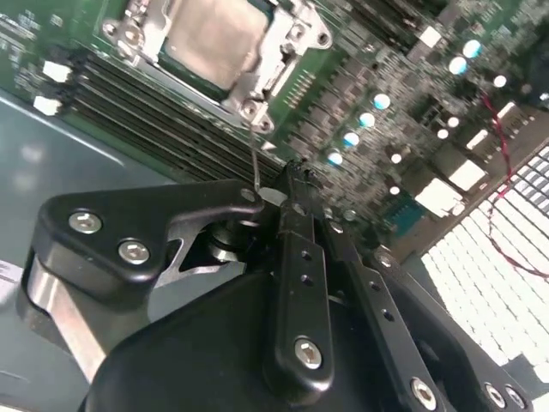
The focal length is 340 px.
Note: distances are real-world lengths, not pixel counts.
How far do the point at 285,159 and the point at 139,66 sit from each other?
0.097 m

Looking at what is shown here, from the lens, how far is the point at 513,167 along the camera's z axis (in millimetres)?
176

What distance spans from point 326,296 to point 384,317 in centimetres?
1.5

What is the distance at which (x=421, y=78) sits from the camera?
185 mm

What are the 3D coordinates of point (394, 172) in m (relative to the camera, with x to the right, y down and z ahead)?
(0.077, -0.020, 0.216)

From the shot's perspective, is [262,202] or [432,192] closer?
[262,202]

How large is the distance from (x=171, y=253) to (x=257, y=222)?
30 millimetres

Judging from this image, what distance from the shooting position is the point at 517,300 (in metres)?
0.145

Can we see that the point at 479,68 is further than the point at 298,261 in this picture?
Yes

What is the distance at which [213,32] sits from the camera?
168 millimetres

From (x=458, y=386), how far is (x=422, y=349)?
14mm

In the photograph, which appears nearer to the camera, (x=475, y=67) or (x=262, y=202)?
(x=262, y=202)

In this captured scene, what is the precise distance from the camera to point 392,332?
0.250ft

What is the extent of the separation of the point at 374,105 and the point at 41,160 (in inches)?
7.67

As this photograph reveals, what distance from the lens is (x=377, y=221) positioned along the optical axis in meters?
0.235

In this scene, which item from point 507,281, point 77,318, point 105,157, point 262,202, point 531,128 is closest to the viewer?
point 77,318

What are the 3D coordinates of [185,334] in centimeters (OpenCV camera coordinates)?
(-1.6, 2.4, 6.3)

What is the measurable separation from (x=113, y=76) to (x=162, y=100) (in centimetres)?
2.8

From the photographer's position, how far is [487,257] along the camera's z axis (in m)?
0.167

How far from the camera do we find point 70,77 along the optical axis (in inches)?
6.93

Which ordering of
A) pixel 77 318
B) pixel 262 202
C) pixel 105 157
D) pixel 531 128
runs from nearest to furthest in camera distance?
pixel 77 318 → pixel 262 202 → pixel 531 128 → pixel 105 157

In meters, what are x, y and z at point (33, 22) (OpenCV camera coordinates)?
(-0.123, -0.093, 0.173)

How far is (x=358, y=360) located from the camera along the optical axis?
0.074 meters
